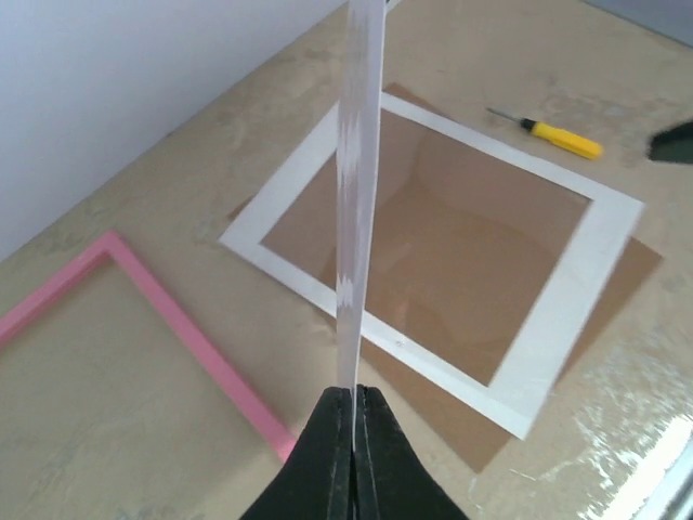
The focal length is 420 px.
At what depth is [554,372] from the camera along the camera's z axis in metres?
0.415

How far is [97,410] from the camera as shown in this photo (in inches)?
18.00

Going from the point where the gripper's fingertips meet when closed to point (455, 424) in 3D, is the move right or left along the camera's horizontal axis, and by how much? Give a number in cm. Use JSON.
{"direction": "right", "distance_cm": 10.2}

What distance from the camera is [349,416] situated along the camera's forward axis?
0.257 feet

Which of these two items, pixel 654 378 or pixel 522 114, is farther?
pixel 522 114

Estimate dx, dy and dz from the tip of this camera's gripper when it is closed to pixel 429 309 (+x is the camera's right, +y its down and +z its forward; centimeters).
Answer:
(8.6, 1.8, 36.1)

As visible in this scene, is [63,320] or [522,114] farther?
[522,114]

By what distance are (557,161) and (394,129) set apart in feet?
0.681

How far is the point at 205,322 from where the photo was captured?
0.485 metres

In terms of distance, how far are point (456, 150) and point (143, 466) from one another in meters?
0.505

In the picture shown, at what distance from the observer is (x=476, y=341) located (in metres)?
0.436

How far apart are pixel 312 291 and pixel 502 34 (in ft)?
1.570

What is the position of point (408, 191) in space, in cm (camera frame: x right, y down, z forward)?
(7.5, -8.6, 52.0)

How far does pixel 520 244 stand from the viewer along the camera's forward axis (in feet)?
1.557

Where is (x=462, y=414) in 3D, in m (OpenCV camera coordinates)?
(0.112, 0.149, 0.410)

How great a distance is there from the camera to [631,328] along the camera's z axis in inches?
16.80

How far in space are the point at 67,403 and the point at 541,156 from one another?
24.59 inches

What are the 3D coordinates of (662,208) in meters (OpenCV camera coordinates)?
(0.357, -0.060, 0.476)

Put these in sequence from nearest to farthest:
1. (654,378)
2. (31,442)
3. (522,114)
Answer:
(654,378)
(31,442)
(522,114)

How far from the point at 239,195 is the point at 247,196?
11 millimetres

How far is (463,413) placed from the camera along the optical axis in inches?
16.14

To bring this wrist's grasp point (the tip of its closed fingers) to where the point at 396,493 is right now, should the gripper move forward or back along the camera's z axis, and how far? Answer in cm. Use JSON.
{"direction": "back", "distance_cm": 4.2}

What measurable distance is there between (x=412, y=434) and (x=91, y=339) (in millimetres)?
381

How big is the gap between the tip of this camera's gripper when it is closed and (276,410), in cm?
36.8

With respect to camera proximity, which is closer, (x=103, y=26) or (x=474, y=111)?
(x=103, y=26)

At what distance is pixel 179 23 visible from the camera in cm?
52.6

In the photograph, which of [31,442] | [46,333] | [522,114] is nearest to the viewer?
[31,442]
